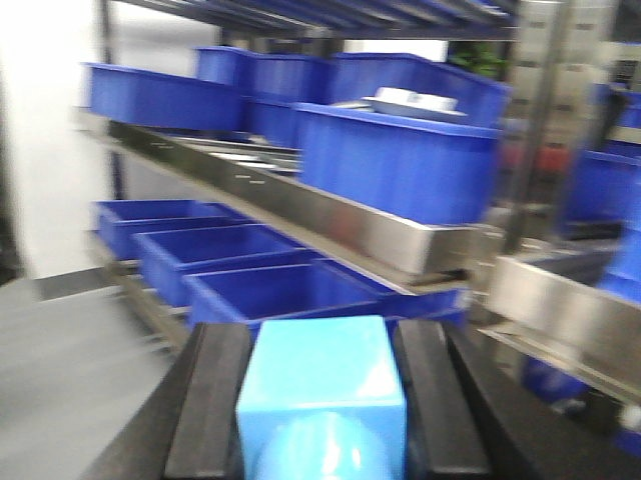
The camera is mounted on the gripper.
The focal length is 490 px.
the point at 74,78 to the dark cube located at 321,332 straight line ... Not in this picture
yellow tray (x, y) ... Not in view
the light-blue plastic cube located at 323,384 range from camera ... 0.09 metres
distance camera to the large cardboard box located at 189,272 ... Large cardboard box not visible
